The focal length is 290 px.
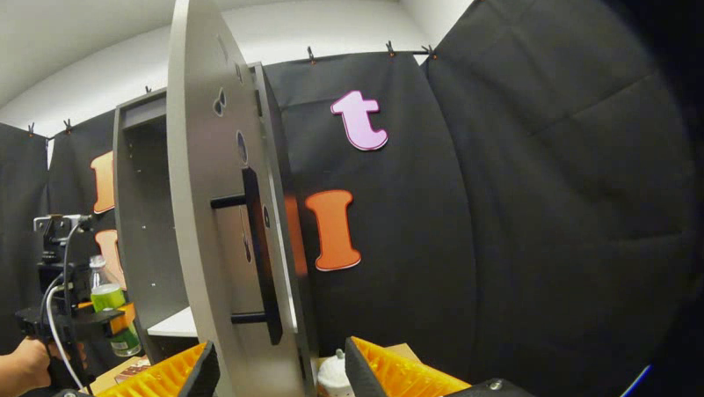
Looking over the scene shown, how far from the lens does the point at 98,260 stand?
0.900 ft

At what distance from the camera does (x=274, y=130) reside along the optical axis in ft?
1.884

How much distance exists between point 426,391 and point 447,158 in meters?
1.114

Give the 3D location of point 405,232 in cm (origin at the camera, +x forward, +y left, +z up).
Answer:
(102.3, -20.2, -13.8)

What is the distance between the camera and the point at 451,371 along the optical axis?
97.0 cm

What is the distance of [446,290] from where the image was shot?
3.332 ft

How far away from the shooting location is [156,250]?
588mm

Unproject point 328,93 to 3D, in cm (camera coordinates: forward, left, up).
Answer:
(107.6, 7.4, 48.1)

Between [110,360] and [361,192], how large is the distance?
1.324 metres

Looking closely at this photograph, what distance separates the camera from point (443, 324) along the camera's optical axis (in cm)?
99.7

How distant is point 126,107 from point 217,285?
674 mm

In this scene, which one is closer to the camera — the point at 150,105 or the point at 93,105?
the point at 150,105

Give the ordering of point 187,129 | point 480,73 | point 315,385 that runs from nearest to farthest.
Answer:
point 187,129
point 315,385
point 480,73

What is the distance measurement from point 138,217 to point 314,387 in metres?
0.615

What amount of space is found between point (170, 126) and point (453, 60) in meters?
1.277

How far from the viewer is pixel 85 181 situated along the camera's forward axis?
0.885 metres

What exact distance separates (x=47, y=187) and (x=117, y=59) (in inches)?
44.95

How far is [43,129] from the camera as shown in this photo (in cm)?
94.8

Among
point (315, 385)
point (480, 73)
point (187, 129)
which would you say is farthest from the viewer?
point (480, 73)

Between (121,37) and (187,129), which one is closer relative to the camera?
(187,129)

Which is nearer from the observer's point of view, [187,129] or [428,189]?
[187,129]

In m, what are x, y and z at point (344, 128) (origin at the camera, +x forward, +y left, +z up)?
(1.058, 0.020, 0.301)

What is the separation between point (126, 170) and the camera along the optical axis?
520mm
